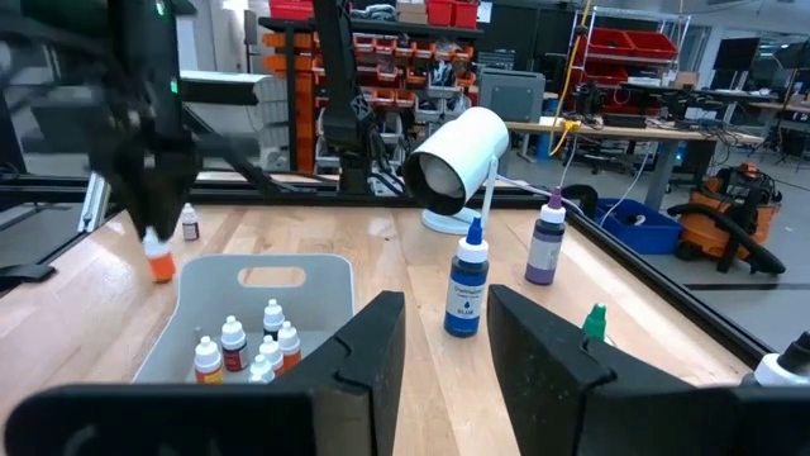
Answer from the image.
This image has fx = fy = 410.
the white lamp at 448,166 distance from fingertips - 42.3 centimeters
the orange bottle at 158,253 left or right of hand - left
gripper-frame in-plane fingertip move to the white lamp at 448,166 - right by 4.0 centimeters, down by 5.2 centimeters
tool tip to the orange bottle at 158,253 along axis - 28.0 centimeters
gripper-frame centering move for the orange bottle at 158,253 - left by 26.2 centimeters, down by 11.2 centimeters
